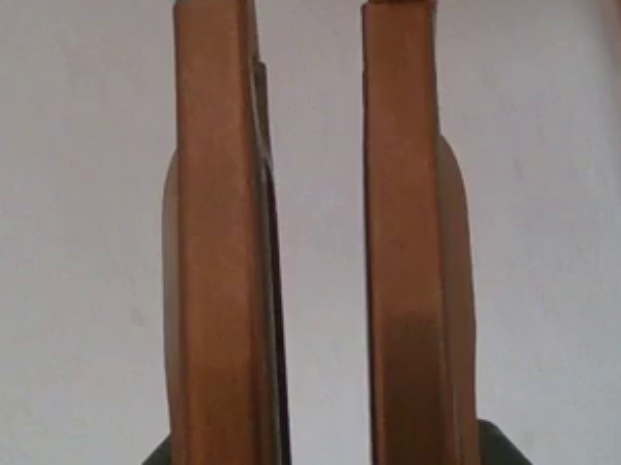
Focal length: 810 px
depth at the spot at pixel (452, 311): 77 mm.
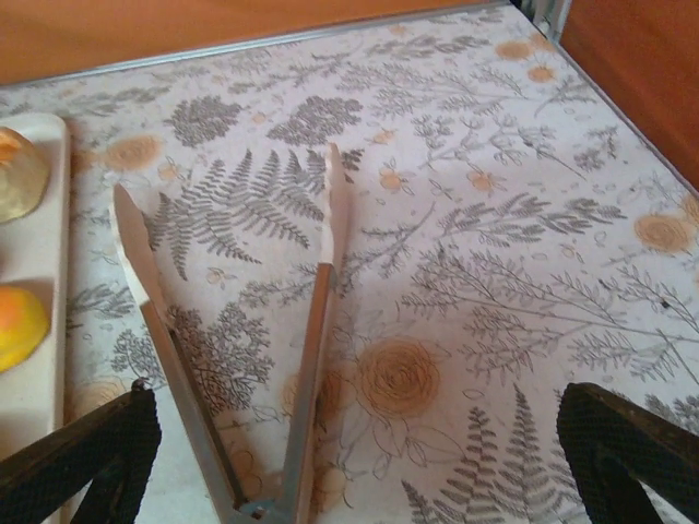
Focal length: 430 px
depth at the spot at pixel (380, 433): 187 mm.
